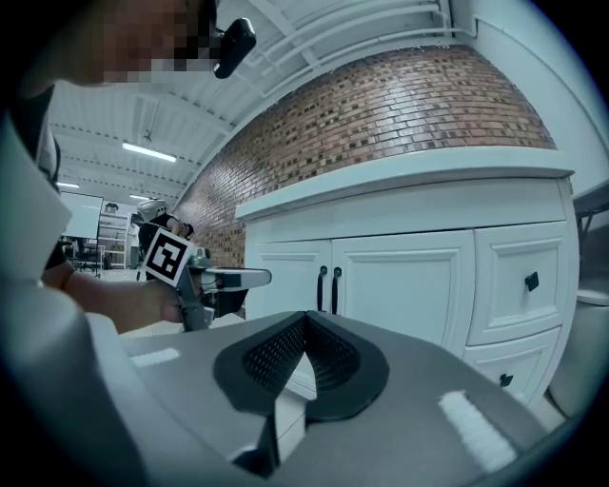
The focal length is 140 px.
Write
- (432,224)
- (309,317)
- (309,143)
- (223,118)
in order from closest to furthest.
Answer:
(309,317), (432,224), (309,143), (223,118)

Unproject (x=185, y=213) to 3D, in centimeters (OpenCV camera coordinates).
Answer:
(-335.7, -79.3, 327.9)

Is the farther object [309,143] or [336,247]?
[309,143]

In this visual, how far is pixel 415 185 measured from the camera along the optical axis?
220 mm

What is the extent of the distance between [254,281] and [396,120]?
1.081m

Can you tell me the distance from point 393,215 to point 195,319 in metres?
0.376

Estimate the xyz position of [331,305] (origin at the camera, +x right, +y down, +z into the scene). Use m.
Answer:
(0.057, 0.141, 0.299)

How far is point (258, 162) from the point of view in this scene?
4.354 feet

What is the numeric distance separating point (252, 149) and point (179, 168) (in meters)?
3.474

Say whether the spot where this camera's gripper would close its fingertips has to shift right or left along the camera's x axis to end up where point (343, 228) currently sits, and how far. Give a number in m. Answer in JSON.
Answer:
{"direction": "right", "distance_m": 0.089}

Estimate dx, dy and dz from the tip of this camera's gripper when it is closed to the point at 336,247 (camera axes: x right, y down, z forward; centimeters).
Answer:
(7.4, -4.0, 20.2)

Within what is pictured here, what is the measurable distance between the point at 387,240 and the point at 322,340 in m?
0.231

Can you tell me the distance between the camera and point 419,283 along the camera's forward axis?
21.5cm

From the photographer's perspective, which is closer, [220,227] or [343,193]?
[343,193]

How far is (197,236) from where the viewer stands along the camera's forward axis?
2295mm

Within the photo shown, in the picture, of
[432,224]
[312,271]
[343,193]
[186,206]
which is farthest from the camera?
[186,206]

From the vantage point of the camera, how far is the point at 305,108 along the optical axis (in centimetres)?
103.2

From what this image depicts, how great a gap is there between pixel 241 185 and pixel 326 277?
1571 millimetres

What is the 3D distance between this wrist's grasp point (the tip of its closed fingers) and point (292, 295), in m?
0.280

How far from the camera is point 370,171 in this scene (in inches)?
9.43

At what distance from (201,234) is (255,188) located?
1620 mm

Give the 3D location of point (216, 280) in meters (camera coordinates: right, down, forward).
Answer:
(-0.129, 0.055, 0.185)

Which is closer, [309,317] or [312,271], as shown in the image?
[309,317]

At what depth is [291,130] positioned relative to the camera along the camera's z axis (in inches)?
43.22

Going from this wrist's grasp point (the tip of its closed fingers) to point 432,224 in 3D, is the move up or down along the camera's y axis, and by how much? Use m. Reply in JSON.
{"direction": "up", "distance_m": 0.083}

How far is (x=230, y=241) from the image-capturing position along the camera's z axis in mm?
1493

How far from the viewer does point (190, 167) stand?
3044 millimetres
